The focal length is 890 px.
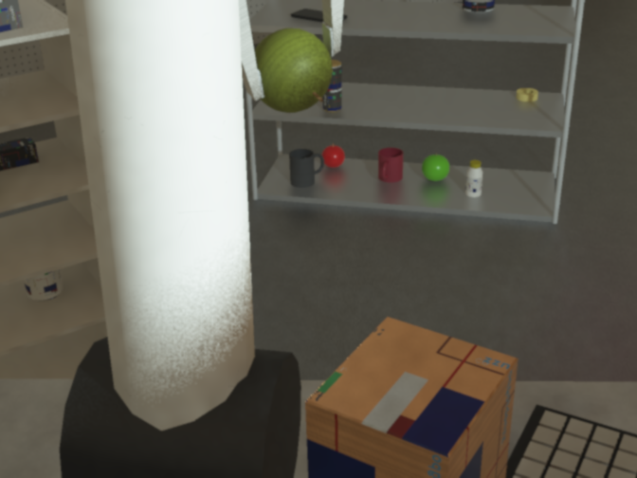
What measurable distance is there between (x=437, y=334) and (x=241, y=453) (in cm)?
10.9

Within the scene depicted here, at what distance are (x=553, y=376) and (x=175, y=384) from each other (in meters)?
1.54

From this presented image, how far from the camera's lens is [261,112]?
2.46m

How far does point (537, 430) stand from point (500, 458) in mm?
238

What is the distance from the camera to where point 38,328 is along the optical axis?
1.76 metres

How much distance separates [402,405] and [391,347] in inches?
1.64

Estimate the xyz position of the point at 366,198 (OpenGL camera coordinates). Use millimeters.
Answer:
(136, 114, -2532)

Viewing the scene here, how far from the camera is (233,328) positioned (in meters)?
0.42

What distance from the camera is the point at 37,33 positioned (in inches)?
58.69

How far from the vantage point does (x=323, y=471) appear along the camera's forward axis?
401 mm

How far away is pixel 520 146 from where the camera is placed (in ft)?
9.41

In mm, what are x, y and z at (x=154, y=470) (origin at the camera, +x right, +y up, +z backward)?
(-79, -112, -429)

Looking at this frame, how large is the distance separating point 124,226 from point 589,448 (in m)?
0.40

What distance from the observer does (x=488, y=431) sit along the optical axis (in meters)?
0.40

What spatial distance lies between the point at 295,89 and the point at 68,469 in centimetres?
33.0

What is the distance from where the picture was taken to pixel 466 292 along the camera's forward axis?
2124mm

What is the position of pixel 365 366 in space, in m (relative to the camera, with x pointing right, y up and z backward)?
(0.021, -0.058, -0.407)

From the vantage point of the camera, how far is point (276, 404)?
44.0 centimetres

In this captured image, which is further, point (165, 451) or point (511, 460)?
point (511, 460)
